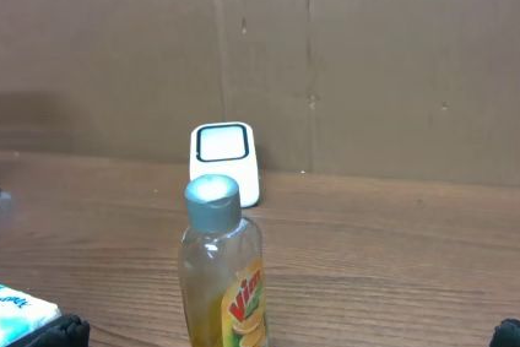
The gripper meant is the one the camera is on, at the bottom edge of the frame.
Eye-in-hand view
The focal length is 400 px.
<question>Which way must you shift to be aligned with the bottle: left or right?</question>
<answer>left</answer>
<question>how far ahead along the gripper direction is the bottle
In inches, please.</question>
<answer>4.7 inches</answer>
